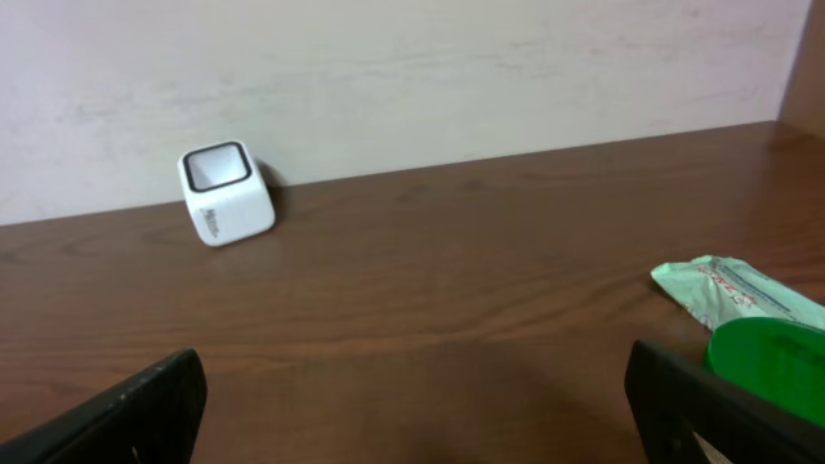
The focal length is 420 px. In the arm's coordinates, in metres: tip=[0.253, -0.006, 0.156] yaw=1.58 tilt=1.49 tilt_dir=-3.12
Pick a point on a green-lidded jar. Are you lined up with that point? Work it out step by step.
Green-lidded jar: pixel (774, 367)
Spot straight below the gripper: below the picture
Error right in the picture ≈ 0.150 m
Error up in the picture ≈ 0.065 m
Picture right, in the arm's axes = (cos(yaw), sin(yaw)) = (cos(1.58), sin(1.58)) = (-0.009, 1.000)
Picture up, in the arm's axes = (-sin(yaw), cos(yaw)) = (-1.000, -0.009)
Move = error right × picture right + error up × picture up = 0.150 × (-0.009, 1.000) + 0.065 × (-1.000, -0.009) = (-0.066, 0.149) m
New position = tip + move = (0.253, -0.006) + (-0.066, 0.149) = (0.187, 0.143) m
Length of the move = √((-0.066)² + 0.149²) = 0.163 m
Lined up (within 0.02 m)? 0.163 ≥ 0.02, so no
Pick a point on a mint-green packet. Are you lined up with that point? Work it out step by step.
Mint-green packet: pixel (740, 290)
Spot straight below the gripper: below the picture
Error right in the picture ≈ 0.216 m
Error up in the picture ≈ 0.168 m
Picture right, in the arm's axes = (cos(yaw), sin(yaw)) = (cos(1.58), sin(1.58)) = (-0.009, 1.000)
Picture up, in the arm's axes = (-sin(yaw), cos(yaw)) = (-1.000, -0.009)
Move = error right × picture right + error up × picture up = 0.216 × (-0.009, 1.000) + 0.168 × (-1.000, -0.009) = (-0.170, 0.214) m
New position = tip + move = (0.253, -0.006) + (-0.170, 0.214) = (0.083, 0.208) m
Length of the move = √((-0.170)² + 0.214²) = 0.273 m
Lined up (within 0.02 m)? 0.273 ≥ 0.02, so no
